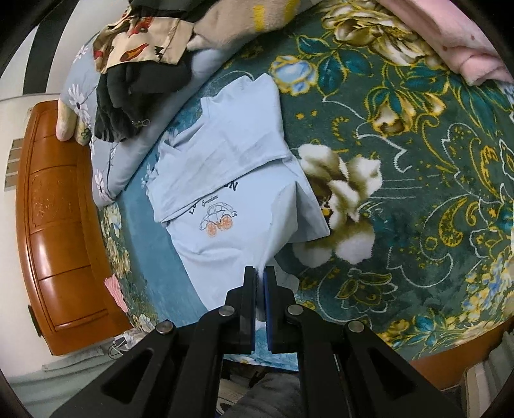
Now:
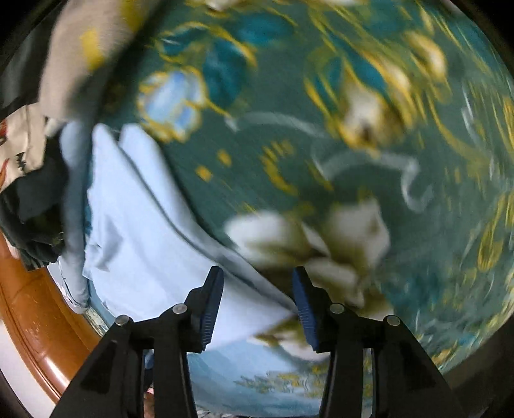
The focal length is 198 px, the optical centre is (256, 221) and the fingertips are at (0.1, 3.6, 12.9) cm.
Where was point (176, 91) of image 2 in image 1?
[300, 71]
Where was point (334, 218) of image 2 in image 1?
[356, 162]
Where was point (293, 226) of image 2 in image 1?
[335, 157]
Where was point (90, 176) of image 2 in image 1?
[207, 89]
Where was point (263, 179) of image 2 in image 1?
[329, 130]
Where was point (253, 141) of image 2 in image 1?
[332, 112]
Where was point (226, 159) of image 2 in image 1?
[314, 114]
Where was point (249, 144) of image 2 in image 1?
[329, 112]
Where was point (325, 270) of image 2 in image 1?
[343, 189]
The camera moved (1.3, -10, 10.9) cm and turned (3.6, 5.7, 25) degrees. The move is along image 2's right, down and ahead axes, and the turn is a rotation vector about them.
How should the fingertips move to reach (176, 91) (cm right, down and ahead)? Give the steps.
Same point in image 1: (300, 71)
Lens distortion: too large to triangulate
Estimated depth ≈ 12.8 cm
Right of the camera ≈ -6.6 cm
Down from the camera ≈ -10.7 cm
From the fingertips = (right, down, depth) - fingertips = (-6.6, -10.7, 12.8) - (0.1, 3.6, 12.9) = (-6.7, -14.3, -0.1) cm
Would the fingertips close on that exact spot? no
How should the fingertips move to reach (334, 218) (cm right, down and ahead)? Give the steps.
Same point in image 1: (356, 162)
Lens distortion: too large to triangulate
Estimated depth ≈ 12.1 cm
Right of the camera ≈ 5.1 cm
Down from the camera ≈ -0.2 cm
From the fingertips = (right, down, depth) - fingertips = (5.1, -0.2, 12.1) - (0.1, 3.6, 12.9) = (5.0, -3.8, -0.8) cm
Would the fingertips close on that exact spot? no
